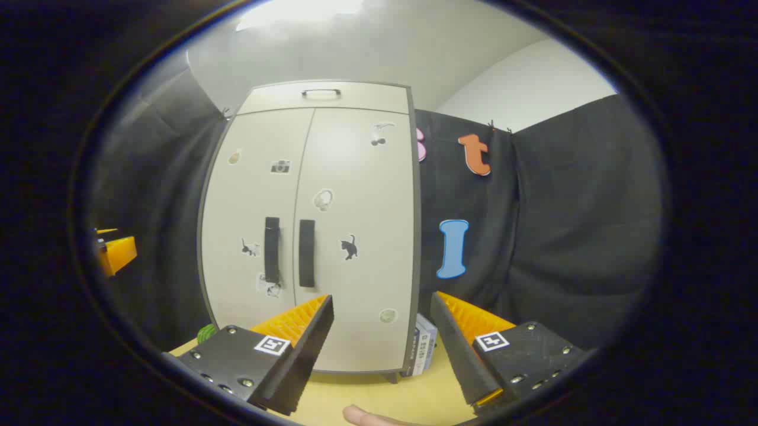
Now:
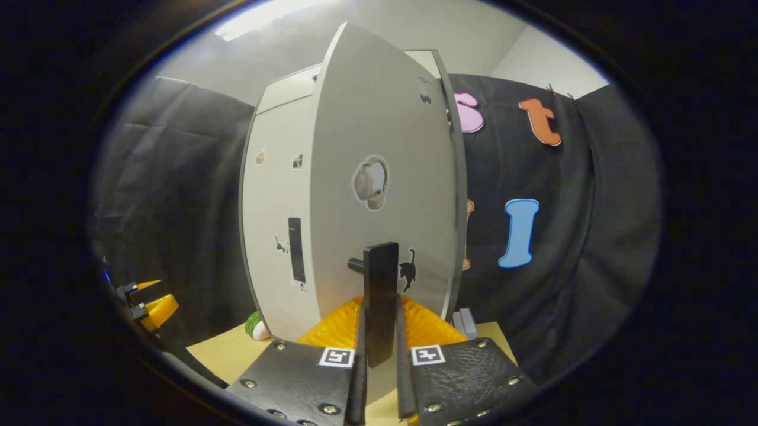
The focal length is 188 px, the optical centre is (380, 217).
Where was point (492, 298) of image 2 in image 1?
hidden
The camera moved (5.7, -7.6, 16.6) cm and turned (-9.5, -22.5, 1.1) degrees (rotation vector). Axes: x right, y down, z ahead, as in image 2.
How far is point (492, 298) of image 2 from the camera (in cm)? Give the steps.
Same point in image 1: hidden, so can't triangulate
Depth by eye ≈ 41.3 cm
